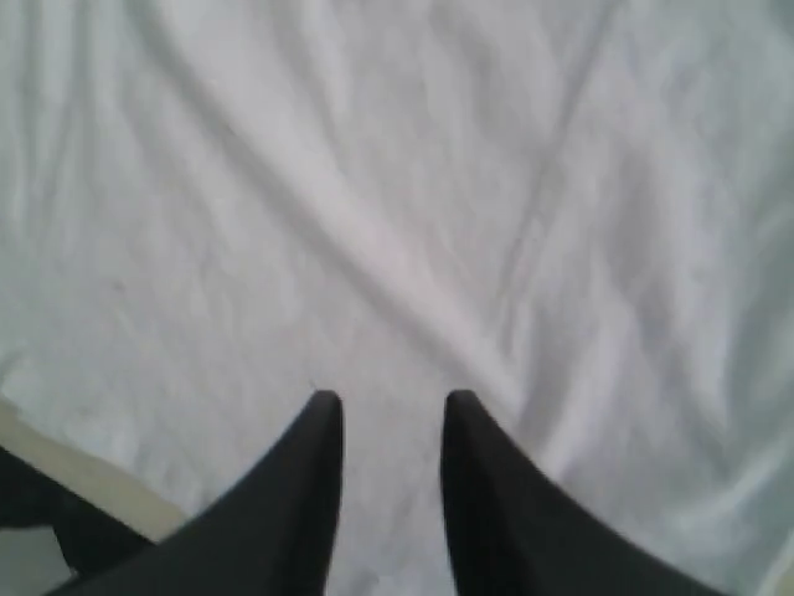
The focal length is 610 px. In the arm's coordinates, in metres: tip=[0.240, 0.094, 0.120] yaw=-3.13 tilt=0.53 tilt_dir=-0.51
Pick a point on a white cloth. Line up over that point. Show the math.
White cloth: at (390, 204)
Where the gripper would land: (534, 331)
Gap right in the picture: about -0.059 m
Gap up in the picture: about 0.046 m
Picture right, in the arm's axes = (cos(yaw), sin(yaw)) = (cos(-3.13), sin(-3.13)) = (-1.000, -0.012)
Picture up, in the arm's axes = (-sin(yaw), cos(yaw)) = (0.012, -1.000)
Move = gap right * picture right + gap up * picture up = -0.059 * (-1.000, -0.012) + 0.046 * (0.012, -1.000) = (0.060, -0.045) m
Target = tip + move = (0.240, 0.094) + (0.060, -0.045) = (0.300, 0.049) m
Length of the move = sqrt(0.060^2 + (-0.045)^2) = 0.075 m
Already lined up (within 0.02 m)? 0.075 >= 0.02, so no
